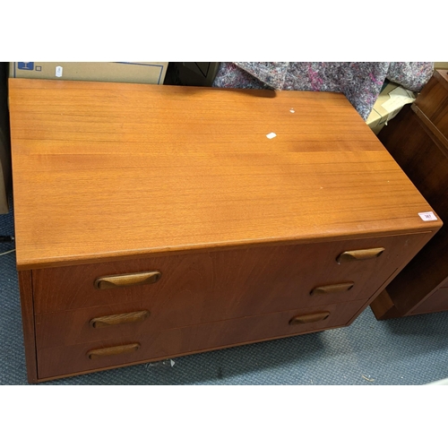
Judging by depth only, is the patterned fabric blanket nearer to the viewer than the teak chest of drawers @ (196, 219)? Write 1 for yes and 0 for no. 0
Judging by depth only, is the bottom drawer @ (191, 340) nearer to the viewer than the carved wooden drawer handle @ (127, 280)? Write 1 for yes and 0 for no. 0
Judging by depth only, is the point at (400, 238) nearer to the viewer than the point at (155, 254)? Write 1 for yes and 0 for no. 0
